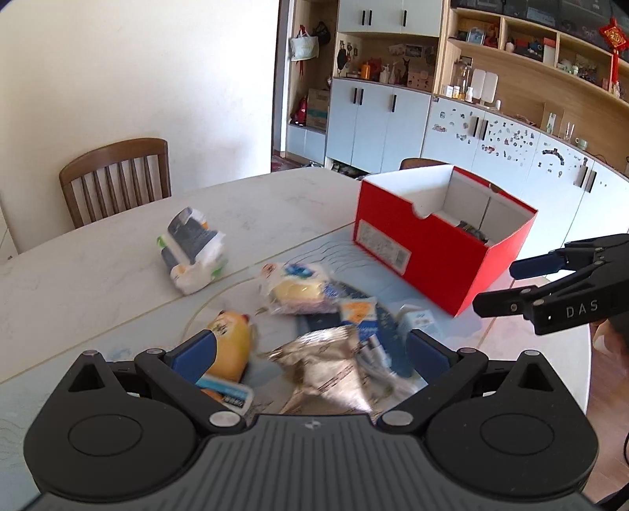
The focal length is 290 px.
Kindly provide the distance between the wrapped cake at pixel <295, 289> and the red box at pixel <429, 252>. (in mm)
~174 mm
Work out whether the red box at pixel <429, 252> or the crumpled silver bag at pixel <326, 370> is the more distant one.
The red box
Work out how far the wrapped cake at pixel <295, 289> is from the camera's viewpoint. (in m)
~0.314 m
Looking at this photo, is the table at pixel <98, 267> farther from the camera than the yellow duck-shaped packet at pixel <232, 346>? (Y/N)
Y
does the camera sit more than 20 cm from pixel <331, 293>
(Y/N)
Y
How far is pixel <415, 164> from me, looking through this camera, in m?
~0.874 m
